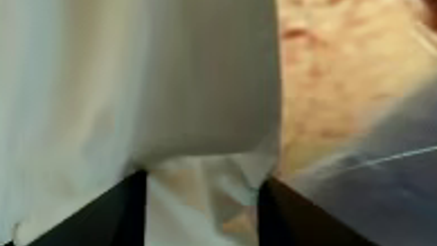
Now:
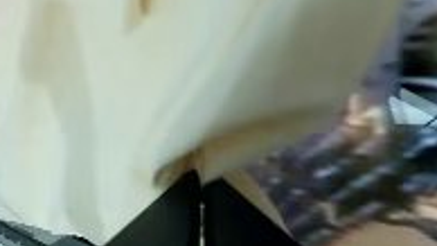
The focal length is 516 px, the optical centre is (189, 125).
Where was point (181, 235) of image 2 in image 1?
on the gripper
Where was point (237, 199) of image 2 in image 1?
on the gripper
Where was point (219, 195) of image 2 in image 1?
on the gripper
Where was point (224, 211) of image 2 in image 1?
on the gripper
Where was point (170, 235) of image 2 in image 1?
on the gripper
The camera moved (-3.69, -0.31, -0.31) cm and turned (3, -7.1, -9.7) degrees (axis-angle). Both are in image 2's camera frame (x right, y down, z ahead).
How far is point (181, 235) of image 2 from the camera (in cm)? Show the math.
Match in image 1: it moves with the camera, so can't triangulate
Depth ≈ 12.1 cm
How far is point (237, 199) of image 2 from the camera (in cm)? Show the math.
Match in image 1: it moves with the camera, so can't triangulate
Depth ≈ 14.0 cm
